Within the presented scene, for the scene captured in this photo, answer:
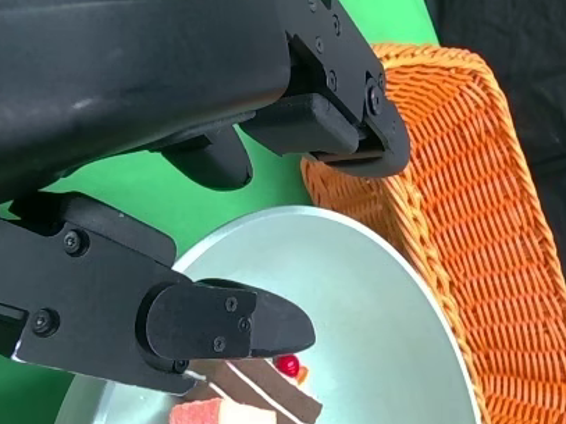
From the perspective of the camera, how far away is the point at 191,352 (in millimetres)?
124

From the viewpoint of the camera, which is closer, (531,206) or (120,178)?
(120,178)

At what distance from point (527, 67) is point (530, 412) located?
2.104ft

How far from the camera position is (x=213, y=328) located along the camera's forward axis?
131mm

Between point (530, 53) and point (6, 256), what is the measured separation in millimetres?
916

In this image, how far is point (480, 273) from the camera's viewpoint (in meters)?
0.429

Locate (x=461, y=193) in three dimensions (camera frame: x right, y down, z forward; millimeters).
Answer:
(143, -14, 436)

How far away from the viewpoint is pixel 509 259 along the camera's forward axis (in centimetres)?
41.9

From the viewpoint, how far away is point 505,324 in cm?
41.8

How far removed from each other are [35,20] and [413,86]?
0.350m

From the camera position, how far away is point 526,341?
410mm

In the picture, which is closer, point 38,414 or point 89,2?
point 89,2

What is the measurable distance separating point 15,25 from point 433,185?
0.409 m

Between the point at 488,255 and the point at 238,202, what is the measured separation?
221mm

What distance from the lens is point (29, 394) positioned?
212 mm

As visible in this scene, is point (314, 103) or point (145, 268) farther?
point (314, 103)

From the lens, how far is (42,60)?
6.8 centimetres

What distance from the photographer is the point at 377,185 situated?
30.8 centimetres

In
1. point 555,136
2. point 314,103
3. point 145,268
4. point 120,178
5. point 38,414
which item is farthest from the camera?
point 555,136

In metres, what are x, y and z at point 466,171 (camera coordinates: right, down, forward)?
(0.147, -0.032, 0.433)

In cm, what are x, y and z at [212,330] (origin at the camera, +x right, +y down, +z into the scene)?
(-1.7, 2.8, 13.0)

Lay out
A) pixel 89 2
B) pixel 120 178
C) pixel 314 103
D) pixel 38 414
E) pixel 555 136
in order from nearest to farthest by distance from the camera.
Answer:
pixel 89 2 < pixel 314 103 < pixel 38 414 < pixel 120 178 < pixel 555 136

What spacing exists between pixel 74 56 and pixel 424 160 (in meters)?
0.401
